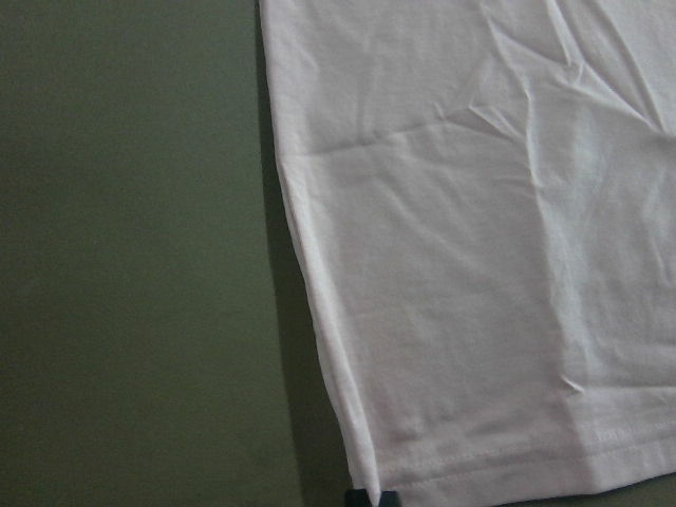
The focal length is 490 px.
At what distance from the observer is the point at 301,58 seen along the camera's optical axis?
186mm

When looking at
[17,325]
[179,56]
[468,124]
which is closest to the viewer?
[17,325]

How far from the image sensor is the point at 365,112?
19.0cm

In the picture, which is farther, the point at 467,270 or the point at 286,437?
the point at 467,270

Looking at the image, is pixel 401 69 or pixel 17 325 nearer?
pixel 17 325

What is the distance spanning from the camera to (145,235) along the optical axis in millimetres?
166

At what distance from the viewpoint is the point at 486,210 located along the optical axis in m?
0.196

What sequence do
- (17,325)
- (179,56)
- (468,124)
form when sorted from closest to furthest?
(17,325), (179,56), (468,124)

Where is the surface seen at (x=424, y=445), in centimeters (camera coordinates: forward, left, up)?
(17.9, -3.1, -6.9)

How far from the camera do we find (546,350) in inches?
7.67

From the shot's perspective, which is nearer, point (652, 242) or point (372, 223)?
point (372, 223)

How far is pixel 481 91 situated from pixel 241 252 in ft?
0.387

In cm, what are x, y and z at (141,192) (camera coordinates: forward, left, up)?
(16.7, 6.7, 2.2)

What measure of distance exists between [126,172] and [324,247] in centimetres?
7.3

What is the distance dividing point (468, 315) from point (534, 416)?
0.047m

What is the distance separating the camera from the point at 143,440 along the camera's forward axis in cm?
15.8

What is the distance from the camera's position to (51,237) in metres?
0.160

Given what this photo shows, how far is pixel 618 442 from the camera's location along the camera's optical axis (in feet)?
0.647

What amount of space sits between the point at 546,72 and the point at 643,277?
0.097 metres

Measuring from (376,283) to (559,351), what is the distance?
8.0cm

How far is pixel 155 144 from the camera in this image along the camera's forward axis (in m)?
0.170

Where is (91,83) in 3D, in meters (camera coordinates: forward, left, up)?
(0.168, 0.085, 0.059)

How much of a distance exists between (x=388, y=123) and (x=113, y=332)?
124mm
